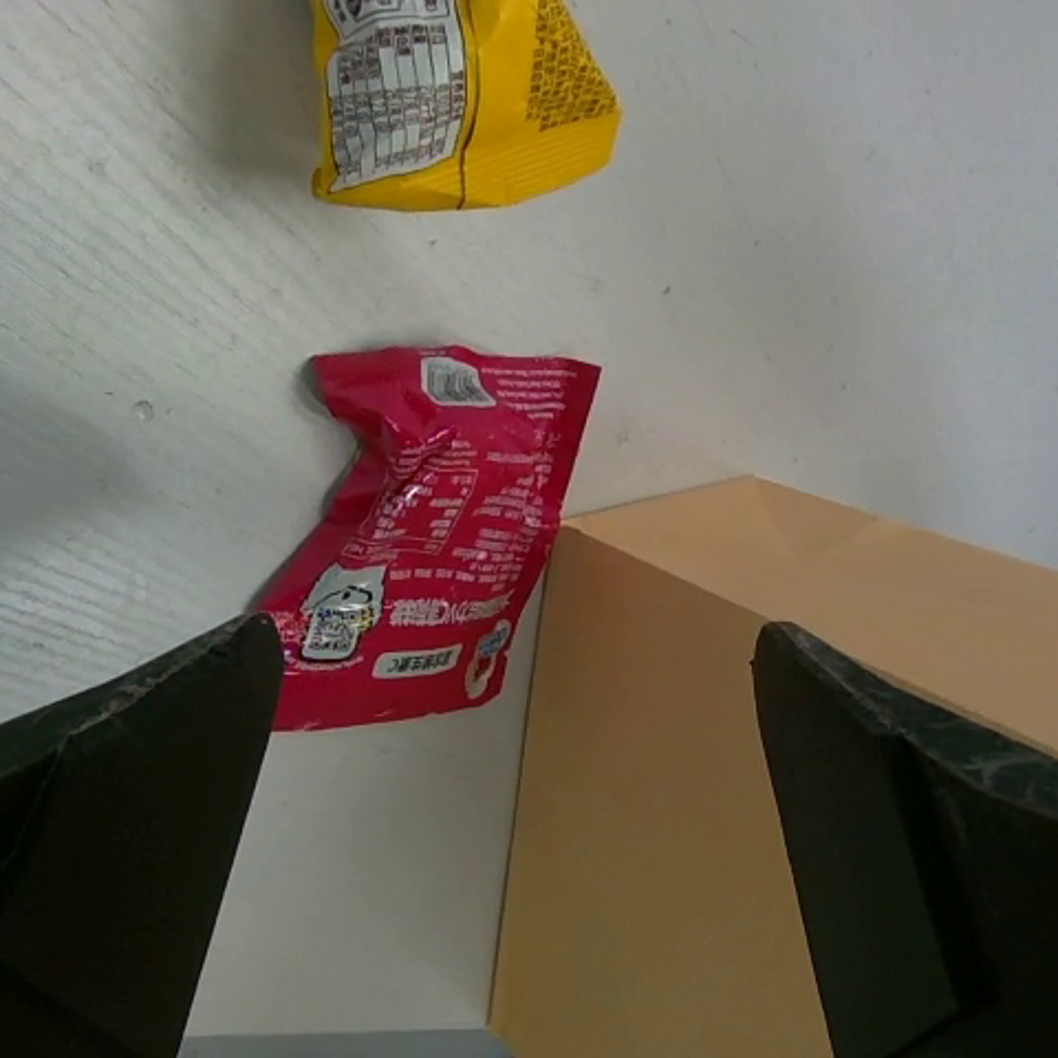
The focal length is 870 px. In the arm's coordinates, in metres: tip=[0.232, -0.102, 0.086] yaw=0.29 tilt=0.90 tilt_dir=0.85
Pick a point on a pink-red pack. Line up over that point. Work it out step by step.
Pink-red pack: at (395, 607)
Where the gripper would land: (291, 518)
Error right in the image ≈ 0.020 m
Error up in the image ≈ -0.027 m
Image right, in the arm's axes = (cos(yaw), sin(yaw)) = (cos(0.29), sin(0.29)) = (0.958, 0.286)
Image up, in the arm's axes = (-sin(yaw), cos(yaw)) = (-0.286, 0.958)
Move = error right * image right + error up * image up = 0.020 * (0.958, 0.286) + (-0.027) * (-0.286, 0.958) = (0.027, -0.020) m
New position = tip + move = (0.232, -0.102) + (0.027, -0.020) = (0.259, -0.122) m
Length of the move = sqrt(0.027^2 + (-0.020)^2) = 0.034 m
Lined up already (within 0.02 m)? 0.034 >= 0.02, so no
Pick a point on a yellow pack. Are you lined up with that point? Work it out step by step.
Yellow pack: at (463, 104)
Where the gripper would land: (291, 518)
Error right in the image ≈ 0.019 m
Error up in the image ≈ 0.083 m
Image right, in the arm's axes = (cos(yaw), sin(yaw)) = (cos(0.29), sin(0.29)) = (0.958, 0.286)
Image up, in the arm's axes = (-sin(yaw), cos(yaw)) = (-0.286, 0.958)
Move = error right * image right + error up * image up = 0.019 * (0.958, 0.286) + 0.083 * (-0.286, 0.958) = (-0.006, 0.085) m
New position = tip + move = (0.232, -0.102) + (-0.006, 0.085) = (0.226, -0.017) m
Length of the move = sqrt((-0.006)^2 + 0.085^2) = 0.085 m
Lined up (within 0.02 m)? 0.085 >= 0.02, so no
